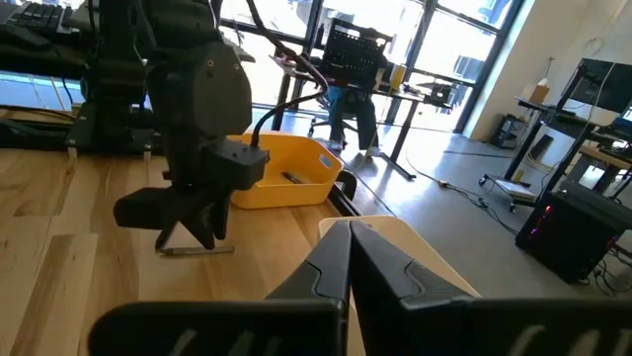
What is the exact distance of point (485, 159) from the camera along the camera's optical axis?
4490 millimetres

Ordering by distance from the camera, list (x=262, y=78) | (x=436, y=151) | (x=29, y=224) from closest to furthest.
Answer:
(x=29, y=224) → (x=262, y=78) → (x=436, y=151)

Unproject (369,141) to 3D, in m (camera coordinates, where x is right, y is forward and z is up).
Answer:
(0.469, 3.182, 0.367)

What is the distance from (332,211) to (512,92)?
557.7cm

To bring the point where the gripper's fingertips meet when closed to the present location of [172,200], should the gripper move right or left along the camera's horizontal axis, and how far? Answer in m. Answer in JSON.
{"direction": "left", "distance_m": 0.151}

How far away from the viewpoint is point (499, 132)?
17.631 feet

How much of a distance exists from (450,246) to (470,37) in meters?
3.665

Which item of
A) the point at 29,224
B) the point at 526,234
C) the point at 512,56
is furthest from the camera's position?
the point at 512,56

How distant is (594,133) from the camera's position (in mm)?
2675

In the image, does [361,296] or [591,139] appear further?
[591,139]

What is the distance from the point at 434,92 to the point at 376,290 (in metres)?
3.046

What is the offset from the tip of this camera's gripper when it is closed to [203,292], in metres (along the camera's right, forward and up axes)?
(-0.141, 0.240, -0.106)

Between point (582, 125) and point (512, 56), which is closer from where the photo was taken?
point (582, 125)

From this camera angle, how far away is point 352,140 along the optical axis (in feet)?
11.684

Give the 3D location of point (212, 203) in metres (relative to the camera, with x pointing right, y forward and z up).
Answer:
(-0.115, 0.334, -0.025)

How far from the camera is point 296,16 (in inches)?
130.86

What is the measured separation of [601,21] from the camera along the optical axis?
4450mm

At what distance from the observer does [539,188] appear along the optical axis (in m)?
3.507

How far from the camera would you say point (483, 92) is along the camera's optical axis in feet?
16.688

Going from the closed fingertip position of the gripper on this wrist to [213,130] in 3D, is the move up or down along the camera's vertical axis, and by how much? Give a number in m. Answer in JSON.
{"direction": "up", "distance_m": 0.062}

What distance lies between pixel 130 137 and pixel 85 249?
0.261m

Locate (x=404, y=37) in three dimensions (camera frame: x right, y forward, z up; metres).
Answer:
(1.033, 4.026, 1.790)

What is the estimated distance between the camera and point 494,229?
8.611 feet

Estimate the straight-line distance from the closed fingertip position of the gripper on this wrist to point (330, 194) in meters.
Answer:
0.502

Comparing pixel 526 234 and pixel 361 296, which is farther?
pixel 526 234

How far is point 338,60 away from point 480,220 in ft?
5.794

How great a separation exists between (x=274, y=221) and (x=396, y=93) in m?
2.500
